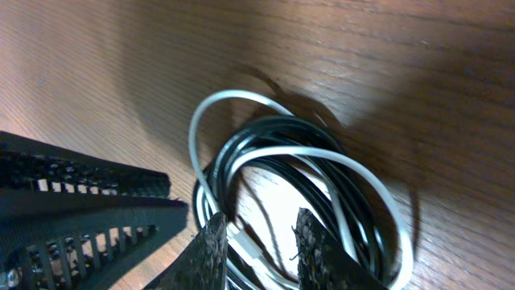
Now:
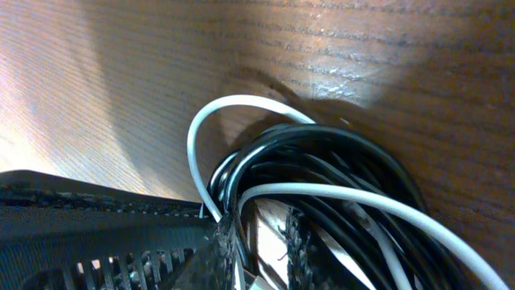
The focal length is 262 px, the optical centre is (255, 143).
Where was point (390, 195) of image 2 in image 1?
[355, 160]
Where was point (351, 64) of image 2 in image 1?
[336, 67]
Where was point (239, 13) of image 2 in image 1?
[258, 21]
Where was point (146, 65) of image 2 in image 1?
[172, 52]
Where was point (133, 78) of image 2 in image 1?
[157, 62]
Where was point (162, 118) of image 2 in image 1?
[180, 97]
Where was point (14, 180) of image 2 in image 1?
moved
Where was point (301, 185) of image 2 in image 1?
[292, 152]
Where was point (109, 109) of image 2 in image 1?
[127, 87]
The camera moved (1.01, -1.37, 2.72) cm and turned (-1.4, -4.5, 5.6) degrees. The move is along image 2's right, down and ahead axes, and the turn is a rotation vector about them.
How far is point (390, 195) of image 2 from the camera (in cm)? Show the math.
Match in image 1: (355, 160)
Lens distortion: small
With the camera's turn undone = (355, 160) rotated by (1.4, 4.5, -5.6) degrees = (380, 143)
Shift in y = 143 - 195 = -52 px
Pixels from centre = 143 - 143 = 0 px
Depth = (focal length * move down - pixels from centre * move ahead) / shift = (262 * (-1.37) - 0 * 2.72) / (-52) = (-358.94 - 0) / (-52) = -358.94 / (-52) = 6.9 cm
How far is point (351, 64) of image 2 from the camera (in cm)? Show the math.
Match in image 1: (336, 67)
Lens distortion: small
With the camera's turn undone = (336, 67) rotated by (1.4, 4.5, -5.6) degrees = (351, 49)
Shift in y = 49 - 64 = -15 px
Pixels from centre = 49 - 143 = -94 px
Depth = (focal length * move down - pixels from centre * move ahead) / shift = (262 * (-1.37) - (-94) * 2.72) / (-15) = (-358.94 - (-255.68)) / (-15) = -103.26 / (-15) = 6.9 cm
